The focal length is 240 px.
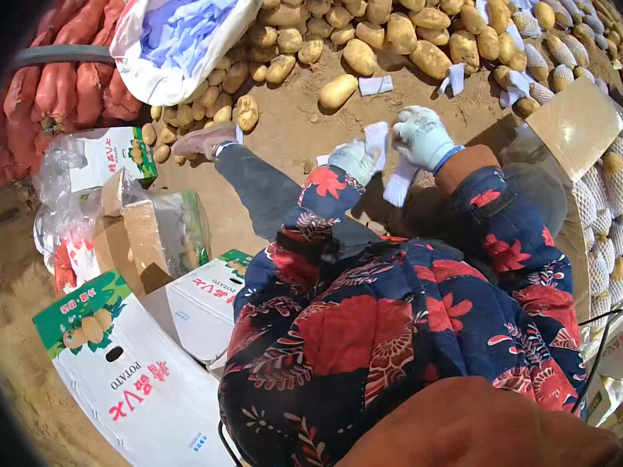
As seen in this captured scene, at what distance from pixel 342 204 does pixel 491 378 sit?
317 millimetres

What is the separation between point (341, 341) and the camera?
0.626ft

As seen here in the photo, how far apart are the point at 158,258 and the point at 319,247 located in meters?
0.56

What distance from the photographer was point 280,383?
16.5cm

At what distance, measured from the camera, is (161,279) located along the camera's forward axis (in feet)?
2.18

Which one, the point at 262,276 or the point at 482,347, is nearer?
the point at 482,347

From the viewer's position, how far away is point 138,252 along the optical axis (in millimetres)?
635

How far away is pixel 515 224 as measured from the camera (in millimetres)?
228

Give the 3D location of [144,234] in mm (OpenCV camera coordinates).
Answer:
(-529, 1, 621)

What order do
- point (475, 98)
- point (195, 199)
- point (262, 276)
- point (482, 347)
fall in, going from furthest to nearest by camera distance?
point (195, 199) → point (475, 98) → point (262, 276) → point (482, 347)

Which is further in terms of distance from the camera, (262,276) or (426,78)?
(426,78)

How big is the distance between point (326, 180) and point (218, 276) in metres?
0.52

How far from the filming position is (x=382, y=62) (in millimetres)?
554

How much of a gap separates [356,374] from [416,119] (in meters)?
0.34

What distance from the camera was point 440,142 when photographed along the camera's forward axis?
29.3cm

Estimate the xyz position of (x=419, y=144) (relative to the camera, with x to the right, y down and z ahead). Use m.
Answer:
(0.154, -0.130, 0.304)

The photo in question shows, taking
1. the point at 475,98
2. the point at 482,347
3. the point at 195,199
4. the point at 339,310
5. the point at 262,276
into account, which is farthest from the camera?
the point at 195,199

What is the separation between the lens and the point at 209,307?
1.768 feet

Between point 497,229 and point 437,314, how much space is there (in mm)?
171

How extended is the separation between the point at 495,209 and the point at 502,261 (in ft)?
0.25

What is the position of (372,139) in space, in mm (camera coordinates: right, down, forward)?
(96, -153, 357)

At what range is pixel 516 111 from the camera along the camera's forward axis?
0.44 meters

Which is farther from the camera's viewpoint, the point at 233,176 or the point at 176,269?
the point at 176,269
